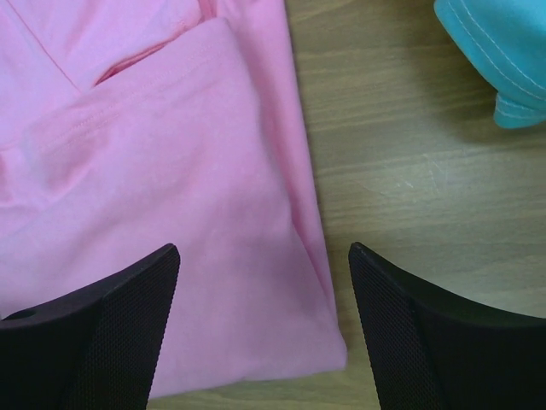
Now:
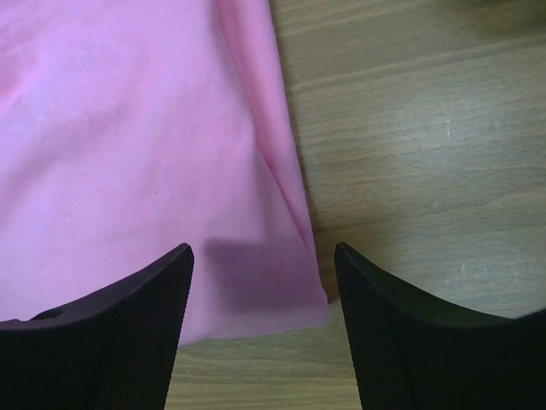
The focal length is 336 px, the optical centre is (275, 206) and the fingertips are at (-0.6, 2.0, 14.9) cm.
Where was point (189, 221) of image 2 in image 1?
[233, 280]
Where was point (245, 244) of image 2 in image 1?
[278, 300]
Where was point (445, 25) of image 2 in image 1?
[438, 131]
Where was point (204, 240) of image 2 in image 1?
[242, 295]
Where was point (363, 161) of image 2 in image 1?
[374, 232]
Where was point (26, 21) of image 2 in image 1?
[105, 113]
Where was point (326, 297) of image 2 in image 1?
[345, 345]
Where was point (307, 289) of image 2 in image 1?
[328, 337]
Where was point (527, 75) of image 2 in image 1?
[502, 172]
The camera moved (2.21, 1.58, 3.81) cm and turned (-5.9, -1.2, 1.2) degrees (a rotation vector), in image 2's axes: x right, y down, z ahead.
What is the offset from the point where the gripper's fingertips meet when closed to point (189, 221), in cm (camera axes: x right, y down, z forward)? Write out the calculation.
In image 1: (233, 280)
Lens distortion: small
Without the rotation = (233, 280) rotated by (5.9, 1.2, -1.2) degrees = (242, 245)
Shift in x = 242 - 189 = 53 px
Pixels from centre = 242 - 275 = -33 px
Depth = (focal length · move right - pixels from centre · move ahead) / shift = (336 · 2.21 - (-33) · 3.81) / 53 = (742.56 - (-125.73)) / 53 = 868.29 / 53 = 16.4 cm
Right of the camera = (x - centre x) · depth / focal length = (189 - 275) · 16.4 / 336 = -4.2 cm
Down from the camera = (y - centre y) · depth / focal length = (221 - 206) · 16.4 / 336 = 0.7 cm
Offset = (right, down, depth) - fingertips = (-4.2, 0.7, 16.4) - (-0.6, 2.0, 14.9) = (-3.6, -1.3, 1.5) cm
Is that point where the fingertips would close? no
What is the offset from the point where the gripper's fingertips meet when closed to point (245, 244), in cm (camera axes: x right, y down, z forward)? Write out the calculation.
In image 1: (278, 300)
Lens distortion: small
Without the rotation = (278, 300) rotated by (5.9, 1.2, -1.2) degrees = (286, 263)
Shift in x = 286 - 245 = 41 px
Pixels from centre = 286 - 275 = 11 px
Depth = (focal length · move right - pixels from centre · move ahead) / shift = (336 · 2.21 - 11 · 3.81) / 41 = (742.56 - 41.91) / 41 = 700.65 / 41 = 17.1 cm
Right of the camera = (x - centre x) · depth / focal length = (245 - 275) · 17.1 / 336 = -1.5 cm
Down from the camera = (y - centre y) · depth / focal length = (244 - 206) · 17.1 / 336 = 1.9 cm
Offset = (right, down, depth) - fingertips = (-1.5, 1.9, 17.1) - (-0.6, 2.0, 14.9) = (-0.9, -0.1, 2.2) cm
Is that point where the fingertips would close? maybe
